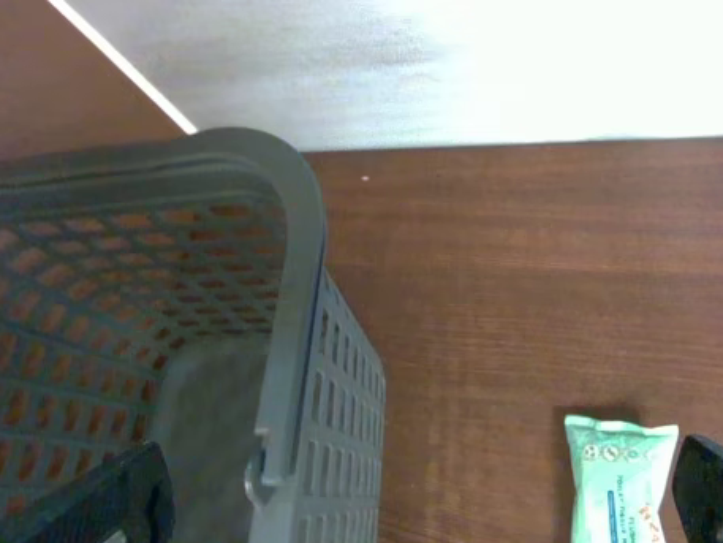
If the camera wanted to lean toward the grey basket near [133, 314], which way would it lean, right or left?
left
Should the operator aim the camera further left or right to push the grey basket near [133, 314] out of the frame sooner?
right
